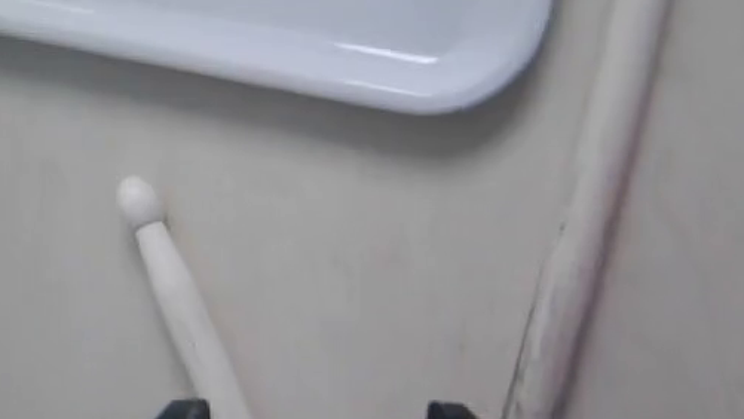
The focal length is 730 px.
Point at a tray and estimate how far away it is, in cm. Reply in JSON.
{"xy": [406, 24], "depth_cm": 22.0}
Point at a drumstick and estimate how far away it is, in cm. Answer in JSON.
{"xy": [608, 137], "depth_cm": 20.3}
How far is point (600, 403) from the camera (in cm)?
20.9
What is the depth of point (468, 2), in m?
0.214
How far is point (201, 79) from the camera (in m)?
0.242
